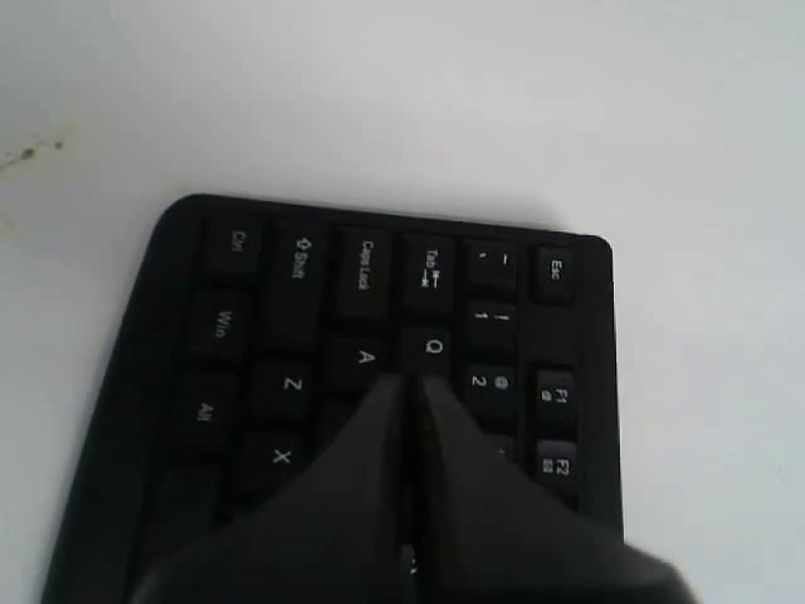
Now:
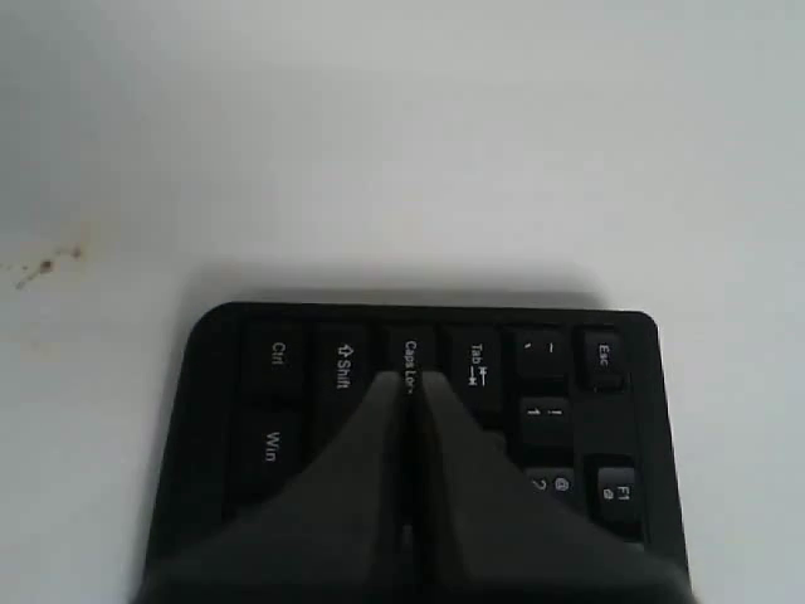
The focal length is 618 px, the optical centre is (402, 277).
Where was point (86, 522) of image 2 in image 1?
[40, 389]
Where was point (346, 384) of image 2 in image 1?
[301, 274]
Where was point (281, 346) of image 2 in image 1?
[241, 235]
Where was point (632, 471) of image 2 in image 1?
[571, 376]
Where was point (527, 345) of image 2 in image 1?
[482, 255]
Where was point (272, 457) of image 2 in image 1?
[221, 333]
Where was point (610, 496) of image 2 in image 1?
[548, 397]
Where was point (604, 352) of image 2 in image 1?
[556, 267]
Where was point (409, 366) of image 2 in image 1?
[364, 264]
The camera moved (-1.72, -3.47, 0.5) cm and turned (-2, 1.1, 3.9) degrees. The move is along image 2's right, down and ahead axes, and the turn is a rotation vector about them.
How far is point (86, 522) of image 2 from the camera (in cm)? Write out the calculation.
Match in image 1: (40, 389)
Lens distortion: small
Without the rotation = (40, 389) rotated by (2, -1.1, -3.9) degrees = (34, 393)
Disparity in y = 393 - 522 = -129 px
Pixels from centre = 393 - 277 = 116 px
Depth = (focal length · move down - pixels from centre · move ahead) / disparity = (618 · (-3.47) - 116 · 0.5) / (-129) = (-2144.46 - 58) / (-129) = -2202.46 / (-129) = 17.1 cm
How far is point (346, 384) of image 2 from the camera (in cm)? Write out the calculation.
Match in image 1: (301, 274)
Lens distortion: small
Without the rotation = (301, 274) rotated by (2, -1.1, -3.9) degrees = (288, 260)
Disparity in y = 260 - 384 = -124 px
Pixels from centre = 260 - 277 = -17 px
Depth = (focal length · move down - pixels from centre · move ahead) / disparity = (618 · (-3.47) - (-17) · 0.5) / (-124) = (-2144.46 - (-8.5)) / (-124) = -2135.96 / (-124) = 17.2 cm
